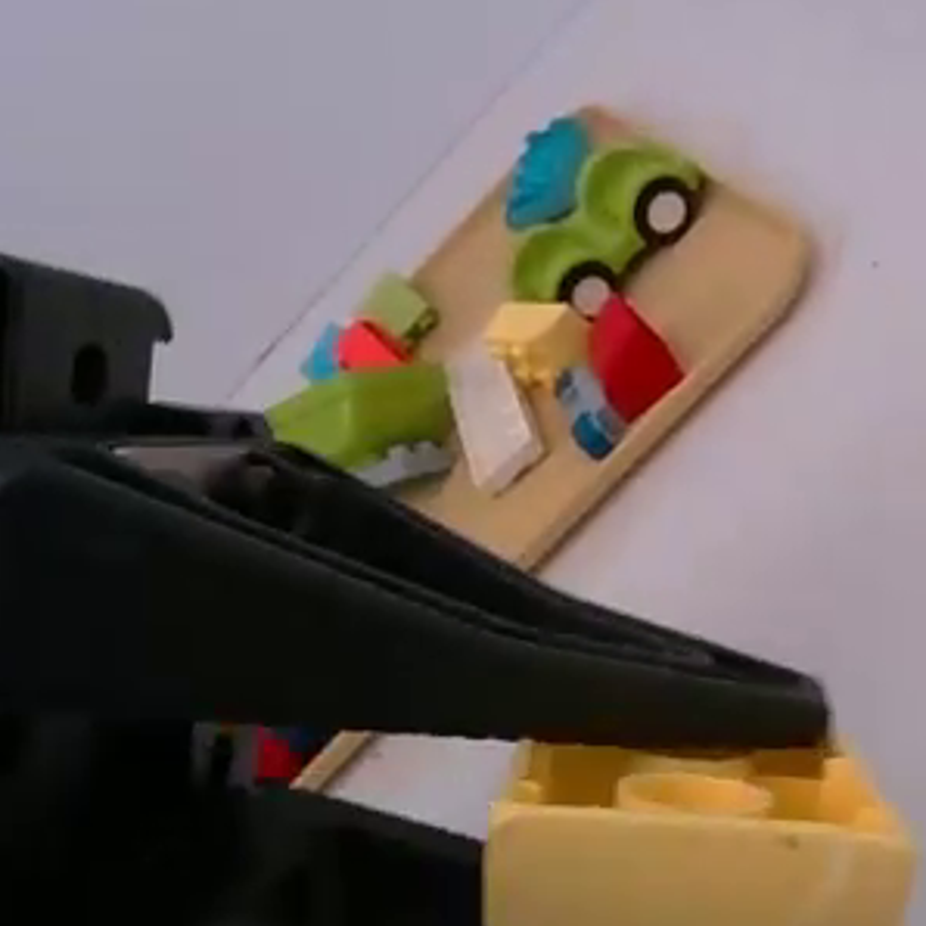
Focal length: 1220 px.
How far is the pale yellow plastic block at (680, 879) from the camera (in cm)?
9.7
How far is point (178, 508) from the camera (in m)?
0.101
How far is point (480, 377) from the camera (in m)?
0.550
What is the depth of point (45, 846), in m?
0.112
